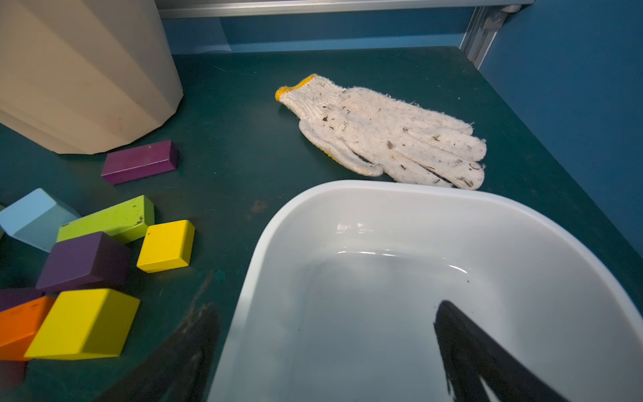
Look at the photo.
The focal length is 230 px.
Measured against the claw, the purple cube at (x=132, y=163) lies left.
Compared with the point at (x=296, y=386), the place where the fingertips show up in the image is higher.
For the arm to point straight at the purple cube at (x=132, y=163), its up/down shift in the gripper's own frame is 0.012 m up.
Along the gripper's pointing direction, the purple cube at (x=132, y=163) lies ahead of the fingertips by 0.138 m.
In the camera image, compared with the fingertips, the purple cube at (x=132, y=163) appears higher.
